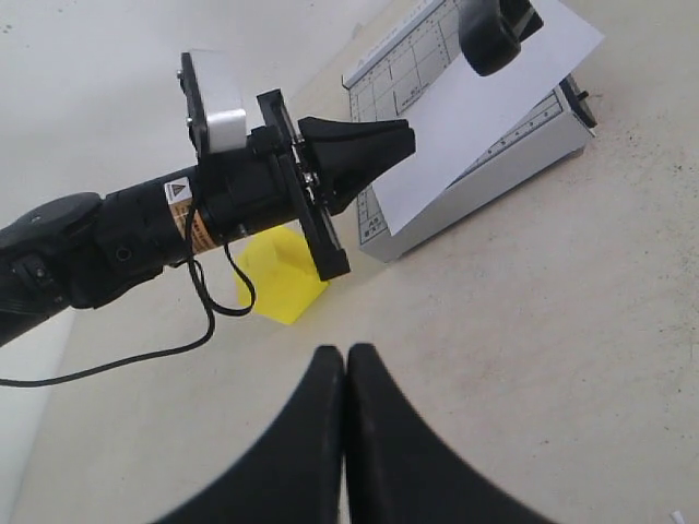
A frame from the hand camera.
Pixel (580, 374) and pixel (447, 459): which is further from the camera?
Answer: Pixel (580, 374) is farther.
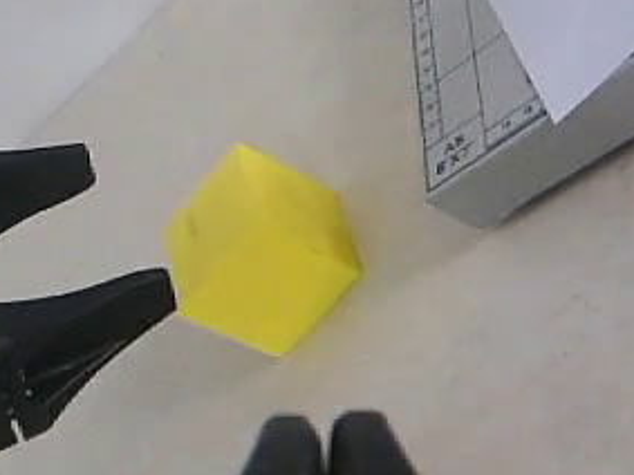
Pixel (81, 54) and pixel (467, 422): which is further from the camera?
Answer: Pixel (81, 54) is farther.
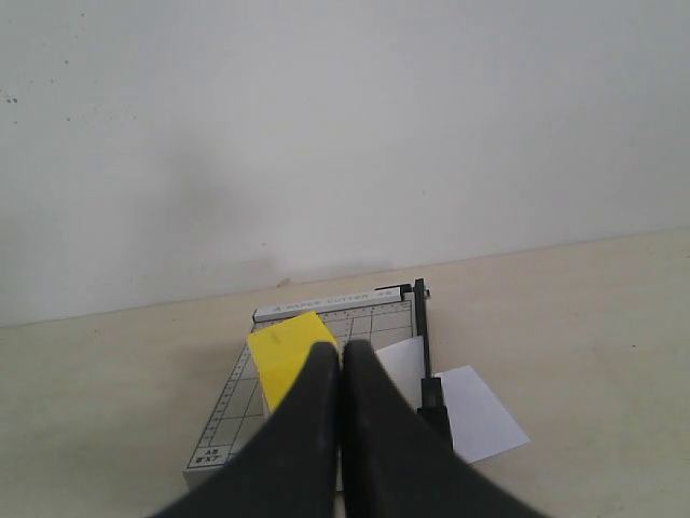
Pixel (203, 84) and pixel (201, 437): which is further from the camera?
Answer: Pixel (203, 84) is farther.
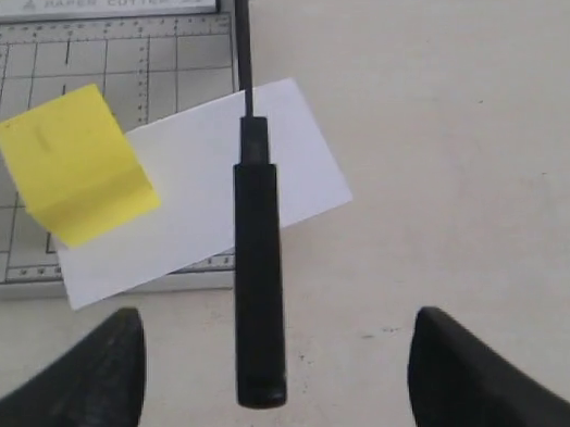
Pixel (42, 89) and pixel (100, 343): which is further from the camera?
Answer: Pixel (42, 89) is farther.
